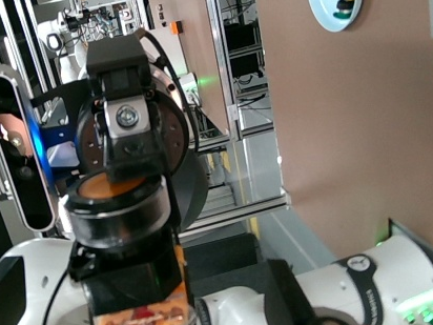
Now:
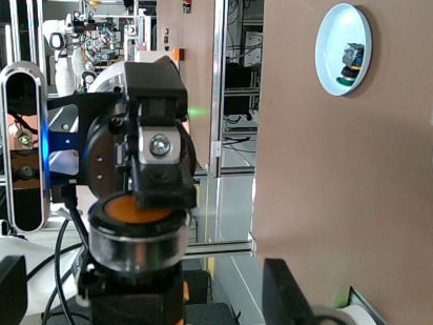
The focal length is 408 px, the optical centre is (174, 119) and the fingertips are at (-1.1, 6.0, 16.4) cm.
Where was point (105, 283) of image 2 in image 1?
[94, 262]
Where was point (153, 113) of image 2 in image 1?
[117, 85]
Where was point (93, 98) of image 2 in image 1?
[74, 86]
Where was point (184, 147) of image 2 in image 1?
[156, 114]
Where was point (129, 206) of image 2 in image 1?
[104, 183]
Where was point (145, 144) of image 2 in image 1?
[112, 118]
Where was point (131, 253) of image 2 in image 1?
[112, 228]
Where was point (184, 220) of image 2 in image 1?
[159, 184]
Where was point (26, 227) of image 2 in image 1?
[40, 226]
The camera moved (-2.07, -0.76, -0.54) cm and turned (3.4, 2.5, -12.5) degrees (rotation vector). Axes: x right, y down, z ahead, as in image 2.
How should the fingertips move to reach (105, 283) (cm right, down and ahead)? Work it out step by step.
Match in image 1: (94, 262)
Lens distortion: small
Without the rotation = (94, 262) rotated by (-3.4, -2.5, 12.5) degrees = (41, 268)
Disparity in x = 41 - 105 = -64 px
Pixels from centre = 41 - 174 = -133 px
Depth = (focal length * move right - pixels from centre * move ahead) / disparity = (408 * (-2.07) - (-133) * (-0.54)) / (-64) = (-844.56 - 71.82) / (-64) = -916.38 / (-64) = 14.3 cm
Right of the camera = (x - centre x) * depth / focal length = (105 - 174) * 14.3 / 408 = -2.4 cm
Down from the camera = (y - centre y) * depth / focal length = (283 - 119) * 14.3 / 408 = 5.7 cm
Offset = (right, down, depth) - fingertips = (-2.4, 5.7, 14.3) - (-1.1, 6.0, 16.4) = (-1.3, -0.3, -2.1) cm
Would closing now pinch that exact spot? yes
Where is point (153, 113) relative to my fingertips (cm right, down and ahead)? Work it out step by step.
Match in image 1: (117, 85)
Lens distortion: small
Without the rotation = (117, 85) rotated by (-3.4, -2.5, 12.5) degrees = (105, 95)
Disparity in x = 105 - 153 = -48 px
Pixels from centre = 105 - 174 = -69 px
Depth = (focal length * move right - pixels from centre * move ahead) / disparity = (408 * (-2.07) - (-69) * (-0.54)) / (-48) = (-844.56 - 37.26) / (-48) = -881.82 / (-48) = 18.4 cm
Right of the camera = (x - centre x) * depth / focal length = (153 - 174) * 18.4 / 408 = -0.9 cm
Down from the camera = (y - centre y) * depth / focal length = (113 - 119) * 18.4 / 408 = -0.3 cm
Offset = (right, down, depth) - fingertips = (-0.9, -0.3, 18.4) - (-1.1, 6.0, 16.4) = (0.2, -6.3, 2.0) cm
Would closing now pinch that exact spot? no
